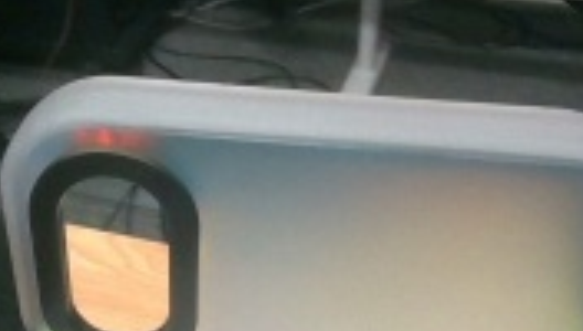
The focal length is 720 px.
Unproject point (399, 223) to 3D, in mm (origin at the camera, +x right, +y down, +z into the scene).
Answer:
(11, 6, 76)

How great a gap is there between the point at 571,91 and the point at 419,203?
1739 millimetres

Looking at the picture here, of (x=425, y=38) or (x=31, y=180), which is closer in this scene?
(x=31, y=180)

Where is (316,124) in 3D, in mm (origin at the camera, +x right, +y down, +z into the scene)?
(2, -4, 72)

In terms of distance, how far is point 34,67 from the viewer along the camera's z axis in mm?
1622

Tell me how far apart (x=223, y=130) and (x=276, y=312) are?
2.3 centimetres

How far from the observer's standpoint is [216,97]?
0.073 m

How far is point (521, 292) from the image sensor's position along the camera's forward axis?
0.266ft

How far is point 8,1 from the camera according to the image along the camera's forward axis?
1.497 m

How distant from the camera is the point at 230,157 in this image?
7.2 centimetres

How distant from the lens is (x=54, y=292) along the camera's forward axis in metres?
0.082

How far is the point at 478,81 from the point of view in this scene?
5.655 ft

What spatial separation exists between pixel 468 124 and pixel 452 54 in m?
1.795

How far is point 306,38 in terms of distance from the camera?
1875mm

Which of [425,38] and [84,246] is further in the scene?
[425,38]

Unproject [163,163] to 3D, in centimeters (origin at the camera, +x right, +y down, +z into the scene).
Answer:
(-1.3, 0.0, 7.2)

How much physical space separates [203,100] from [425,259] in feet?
0.096

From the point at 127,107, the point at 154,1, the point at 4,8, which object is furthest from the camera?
the point at 154,1

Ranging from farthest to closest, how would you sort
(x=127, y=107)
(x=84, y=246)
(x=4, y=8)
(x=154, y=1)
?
(x=154, y=1) > (x=4, y=8) > (x=84, y=246) > (x=127, y=107)

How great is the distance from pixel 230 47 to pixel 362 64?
36.1 centimetres

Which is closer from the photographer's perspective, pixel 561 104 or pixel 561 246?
pixel 561 246

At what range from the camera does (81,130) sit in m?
0.071

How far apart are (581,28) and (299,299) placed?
78.89 inches
